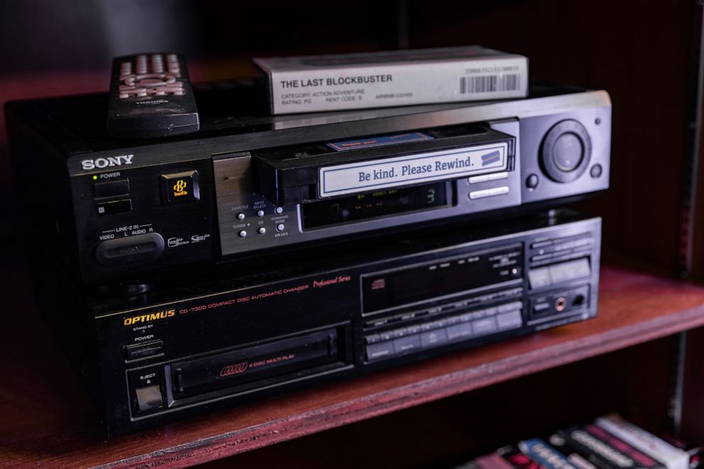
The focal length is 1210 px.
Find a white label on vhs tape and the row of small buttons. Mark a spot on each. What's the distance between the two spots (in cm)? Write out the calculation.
White label on vhs tape: pixel (411, 169), depth ≈ 86.4 cm
Row of small buttons: pixel (443, 331), depth ≈ 93.5 cm
Offset in the image plane ≈ 12.5 cm
Depth offset = 93.5 − 86.4 = 7.1 cm
Distance = √(offset in the image plane² + depth offset²) = √(12.5² + 7.1²) = 14.4 cm
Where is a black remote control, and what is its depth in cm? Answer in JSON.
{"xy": [151, 97], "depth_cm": 86.3}
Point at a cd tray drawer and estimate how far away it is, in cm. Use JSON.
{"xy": [255, 362], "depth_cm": 87.5}
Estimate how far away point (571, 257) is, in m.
0.982
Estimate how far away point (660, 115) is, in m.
1.088
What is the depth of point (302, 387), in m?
0.896
